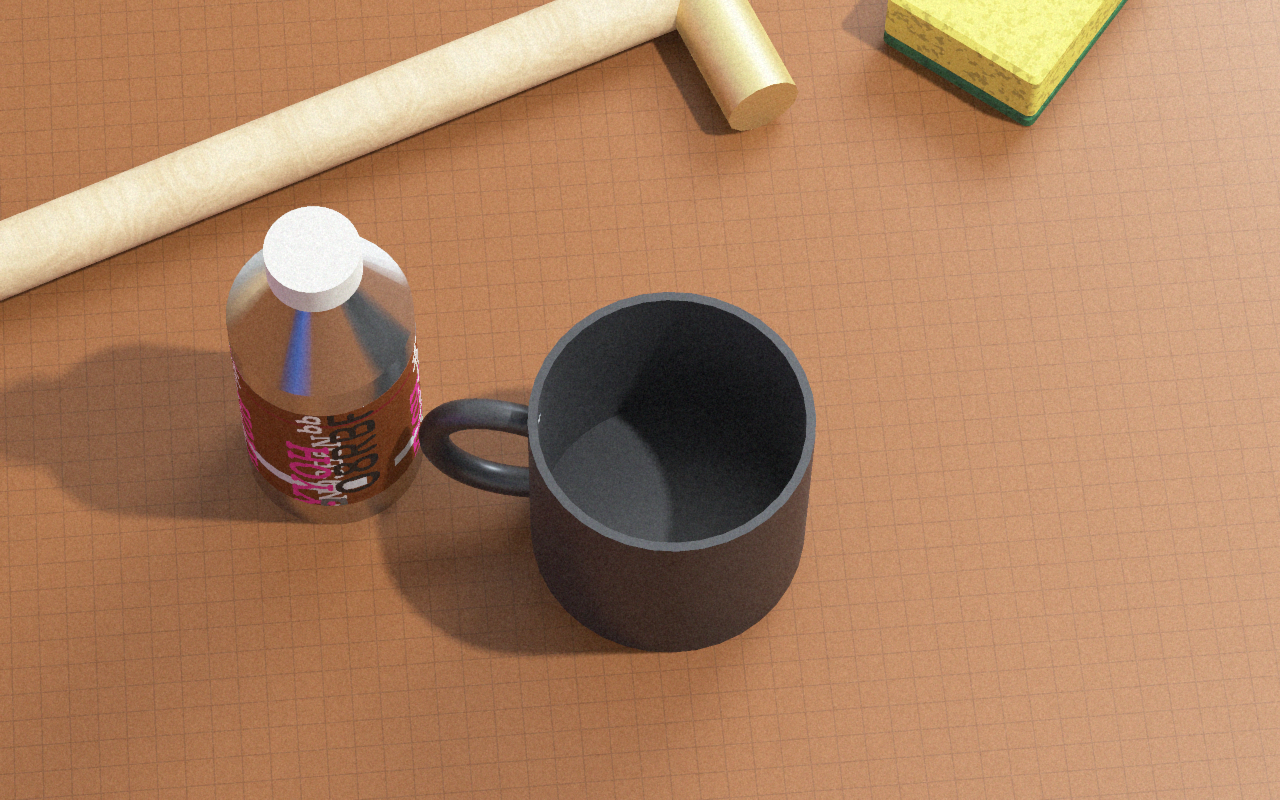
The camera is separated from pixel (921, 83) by 4.9 feet.
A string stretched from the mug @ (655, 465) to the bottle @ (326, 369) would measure 0.5 feet.
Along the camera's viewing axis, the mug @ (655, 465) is 4.7 feet out.
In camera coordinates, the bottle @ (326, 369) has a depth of 4.4 feet.
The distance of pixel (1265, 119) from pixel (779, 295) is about 0.6 feet.
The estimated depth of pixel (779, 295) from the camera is 4.8 feet.
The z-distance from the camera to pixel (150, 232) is 4.8 feet.
